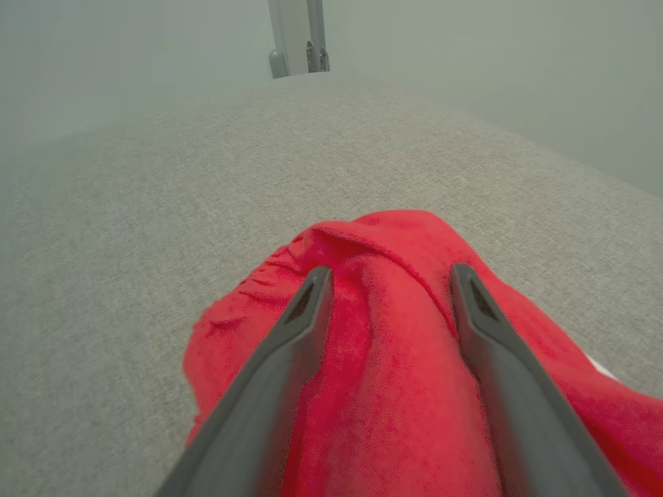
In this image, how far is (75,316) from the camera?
200 mm

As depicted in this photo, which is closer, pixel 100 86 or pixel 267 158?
pixel 267 158

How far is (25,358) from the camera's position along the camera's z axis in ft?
0.616

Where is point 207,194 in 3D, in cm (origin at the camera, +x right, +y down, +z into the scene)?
(-8.7, -3.8, 26.1)

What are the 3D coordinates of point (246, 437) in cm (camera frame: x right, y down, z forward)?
(-1.5, 3.4, 6.4)

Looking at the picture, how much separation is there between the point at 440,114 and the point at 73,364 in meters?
0.352

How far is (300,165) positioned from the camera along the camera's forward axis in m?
0.277

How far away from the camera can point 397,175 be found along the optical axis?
0.256 meters

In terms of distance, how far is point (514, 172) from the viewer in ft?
0.839

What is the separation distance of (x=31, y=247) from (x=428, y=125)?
1.053 feet

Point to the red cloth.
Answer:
[386,391]

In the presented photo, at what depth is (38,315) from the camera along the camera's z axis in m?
0.206

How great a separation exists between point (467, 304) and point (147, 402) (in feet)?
0.471

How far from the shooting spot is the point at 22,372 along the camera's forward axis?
18.2 centimetres

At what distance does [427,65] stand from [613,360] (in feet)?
2.382

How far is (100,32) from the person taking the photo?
2.425 feet

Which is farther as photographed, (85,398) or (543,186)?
(543,186)

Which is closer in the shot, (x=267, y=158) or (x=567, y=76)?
(x=267, y=158)
